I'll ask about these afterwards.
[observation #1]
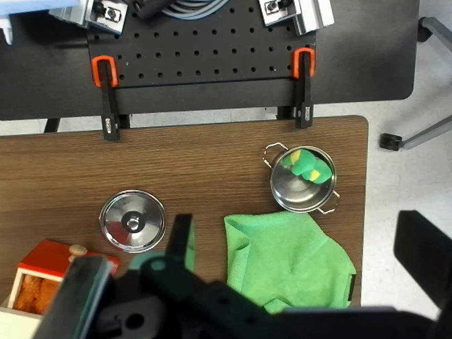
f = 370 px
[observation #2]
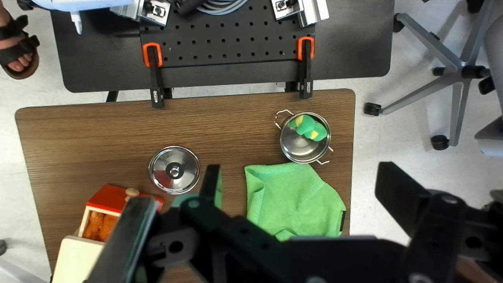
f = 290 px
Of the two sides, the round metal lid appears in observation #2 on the left.
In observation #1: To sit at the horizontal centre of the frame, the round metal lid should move right.
